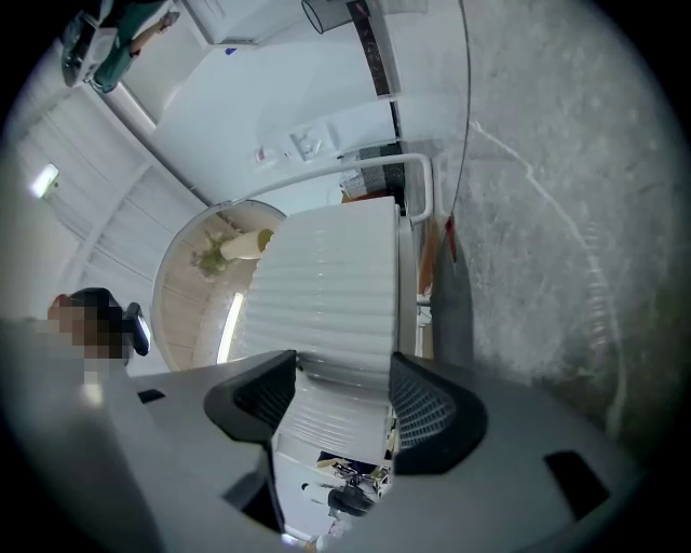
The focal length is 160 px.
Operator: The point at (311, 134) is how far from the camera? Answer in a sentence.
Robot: Looking through the camera, the point at (311, 134) is about 92.8 centimetres away.
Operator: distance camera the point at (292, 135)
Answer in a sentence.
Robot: The camera sees the point at (292, 135) at a depth of 93.8 centimetres.
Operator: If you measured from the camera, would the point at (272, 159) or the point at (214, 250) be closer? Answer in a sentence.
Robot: Between the point at (272, 159) and the point at (214, 250), the one closer to the camera is the point at (214, 250).
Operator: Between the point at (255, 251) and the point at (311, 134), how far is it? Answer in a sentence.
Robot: The distance separating the point at (311, 134) and the point at (255, 251) is roughly 103.3 centimetres.
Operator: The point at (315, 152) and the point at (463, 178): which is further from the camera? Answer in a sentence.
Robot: Comparing the point at (315, 152) with the point at (463, 178), the object at greater depth is the point at (315, 152).
